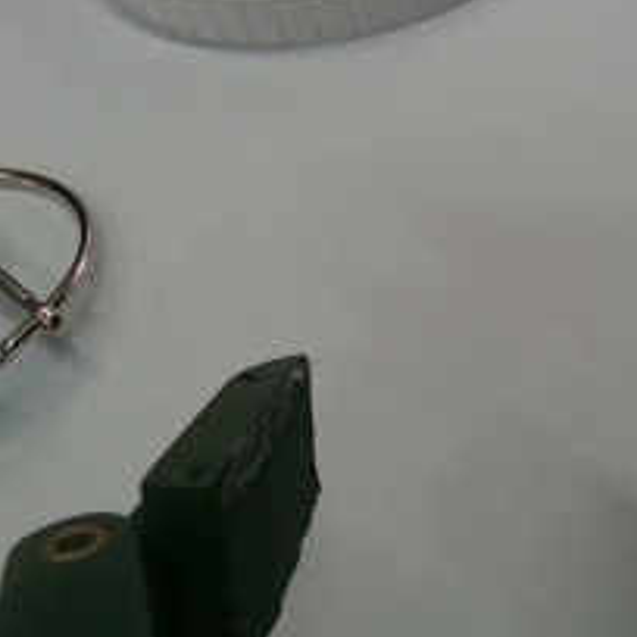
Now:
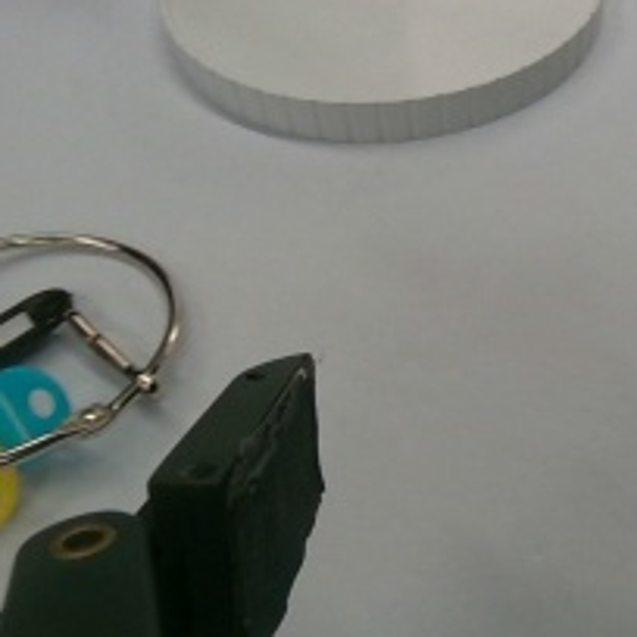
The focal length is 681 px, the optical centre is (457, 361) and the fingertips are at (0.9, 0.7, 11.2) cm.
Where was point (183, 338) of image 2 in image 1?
[97, 270]
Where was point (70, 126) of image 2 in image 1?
out of view
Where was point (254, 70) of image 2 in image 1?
out of view
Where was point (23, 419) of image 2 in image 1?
out of view
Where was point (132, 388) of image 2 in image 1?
[31, 323]
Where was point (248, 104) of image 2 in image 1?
[170, 11]
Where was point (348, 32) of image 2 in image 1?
out of view
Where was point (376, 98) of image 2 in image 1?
out of view
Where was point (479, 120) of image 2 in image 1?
[432, 10]
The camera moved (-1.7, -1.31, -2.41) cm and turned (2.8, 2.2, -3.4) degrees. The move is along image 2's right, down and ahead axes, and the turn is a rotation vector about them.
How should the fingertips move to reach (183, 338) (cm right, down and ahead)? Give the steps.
In image 1: (97, 270)
Lens distortion: small
With the camera's turn undone = (97, 270) rotated by (-2.8, -2.2, 3.4) degrees = (70, 280)
Disparity in x = 70 - 183 = -113 px
Pixels from centre = 70 - 457 = -387 px
Depth = (focal length * move right - pixels from centre * move ahead) / disparity = (681 * (-1.7) - (-387) * (-2.41)) / (-113) = (-1157.7 - 932.67) / (-113) = -2090.37 / (-113) = 18.5 cm
Right of the camera = (x - centre x) * depth / focal length = (183 - 457) * 18.5 / 681 = -7.4 cm
Down from the camera = (y - centre y) * depth / focal length = (338 - 361) * 18.5 / 681 = -0.6 cm
From the fingertips = (right, down, depth) - fingertips = (-7.4, -0.6, 18.5) - (0.9, 0.7, 11.2) = (-8.3, -1.3, 7.3) cm
If I closed now, would that point be between the fingertips? no
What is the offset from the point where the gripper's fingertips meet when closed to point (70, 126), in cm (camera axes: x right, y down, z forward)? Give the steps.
In image 1: out of view, so can't triangulate
Estimated depth: about 23.4 cm
Right of the camera: about -13.5 cm
Down from the camera: about -8.2 cm
From the fingertips = (right, down, depth) - fingertips = (-13.5, -8.2, 23.4) - (0.9, 0.7, 11.2) = (-14.4, -8.9, 12.2) cm
If I closed now, would that point be between the fingertips? no
